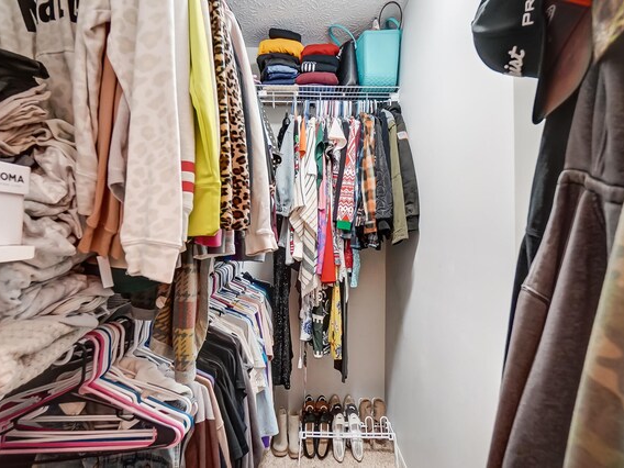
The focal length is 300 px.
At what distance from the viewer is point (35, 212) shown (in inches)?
19.0

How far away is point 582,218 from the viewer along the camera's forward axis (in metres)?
0.29

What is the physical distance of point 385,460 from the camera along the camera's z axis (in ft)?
5.28

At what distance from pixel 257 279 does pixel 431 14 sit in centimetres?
164

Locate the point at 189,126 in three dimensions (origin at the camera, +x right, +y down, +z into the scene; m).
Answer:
(-0.21, -0.19, 0.53)

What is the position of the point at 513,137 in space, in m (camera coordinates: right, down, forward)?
(0.45, -0.21, 0.66)

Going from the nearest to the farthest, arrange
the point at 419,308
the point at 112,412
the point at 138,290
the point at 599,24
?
1. the point at 599,24
2. the point at 112,412
3. the point at 138,290
4. the point at 419,308

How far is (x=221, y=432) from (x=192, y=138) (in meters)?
0.75

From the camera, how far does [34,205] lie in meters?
0.48

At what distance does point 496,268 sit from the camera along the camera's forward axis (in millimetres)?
729

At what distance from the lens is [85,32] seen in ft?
1.69

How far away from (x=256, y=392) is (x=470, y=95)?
128 centimetres

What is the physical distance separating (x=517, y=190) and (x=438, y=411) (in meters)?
0.84

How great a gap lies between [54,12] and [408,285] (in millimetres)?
1484

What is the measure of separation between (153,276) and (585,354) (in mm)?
541

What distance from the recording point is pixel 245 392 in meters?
0.99

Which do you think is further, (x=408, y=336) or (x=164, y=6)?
(x=408, y=336)

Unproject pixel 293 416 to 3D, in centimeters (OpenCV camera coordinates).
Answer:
(-10, 111, 183)

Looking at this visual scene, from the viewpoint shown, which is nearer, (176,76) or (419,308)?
(176,76)

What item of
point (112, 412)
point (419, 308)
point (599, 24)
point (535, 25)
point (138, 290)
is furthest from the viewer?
point (419, 308)

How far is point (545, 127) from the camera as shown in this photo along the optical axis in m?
0.39

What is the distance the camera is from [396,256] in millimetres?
1717

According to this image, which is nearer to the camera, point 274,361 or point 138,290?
point 138,290
